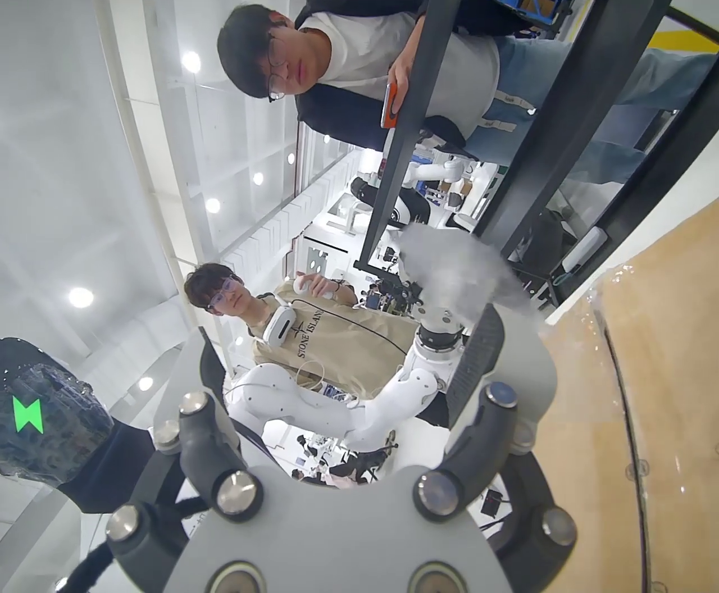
Pixel column 440, row 332 — depth? Reply in plain English. Depth: 40.3 centimeters.
depth from camera for pixel column 428, row 393
Reply in plain English. Pixel column 428, row 393 sits about 45.6 centimeters away.
Could you estimate how far pixel column 265, row 308 is from the camera? Reply in plain English. Its depth is about 100.1 centimeters.
Depth reading at pixel column 626, row 162? Reply in plain English. Around 73.5 centimeters.
hey which is further back, pixel column 313, row 342 or pixel column 575, row 575
Reply in plain English. Pixel column 313, row 342 is further away.
